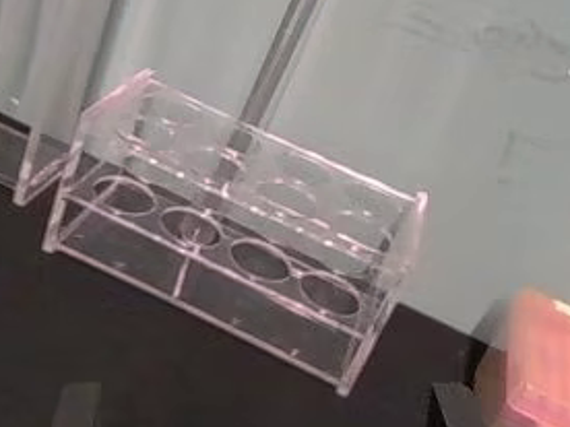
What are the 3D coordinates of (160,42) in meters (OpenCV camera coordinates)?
(-0.066, -0.090, 0.419)

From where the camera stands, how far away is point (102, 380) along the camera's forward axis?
326 mm

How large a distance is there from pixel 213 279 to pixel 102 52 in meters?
0.140

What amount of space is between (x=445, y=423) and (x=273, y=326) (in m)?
0.229

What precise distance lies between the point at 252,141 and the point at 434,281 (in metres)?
0.121

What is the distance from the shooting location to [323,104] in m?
0.410

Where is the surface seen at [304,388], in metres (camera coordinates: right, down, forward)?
(0.008, 0.077, 0.365)

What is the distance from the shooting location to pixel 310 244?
427 millimetres

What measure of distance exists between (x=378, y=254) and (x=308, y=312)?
45mm

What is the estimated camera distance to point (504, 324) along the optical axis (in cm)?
39.4

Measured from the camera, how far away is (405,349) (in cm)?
41.6

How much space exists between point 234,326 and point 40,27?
7.70 inches

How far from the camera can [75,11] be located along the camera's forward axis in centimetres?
41.9

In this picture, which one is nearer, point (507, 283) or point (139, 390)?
point (139, 390)

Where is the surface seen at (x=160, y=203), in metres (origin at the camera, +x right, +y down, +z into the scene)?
(-0.064, -0.006, 0.414)

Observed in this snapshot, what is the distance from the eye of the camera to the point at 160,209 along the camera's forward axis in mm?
410

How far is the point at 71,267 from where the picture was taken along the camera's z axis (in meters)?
0.368

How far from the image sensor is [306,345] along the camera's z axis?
0.381 metres

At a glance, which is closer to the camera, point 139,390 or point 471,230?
point 139,390

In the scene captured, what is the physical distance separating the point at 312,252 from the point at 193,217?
2.54 inches
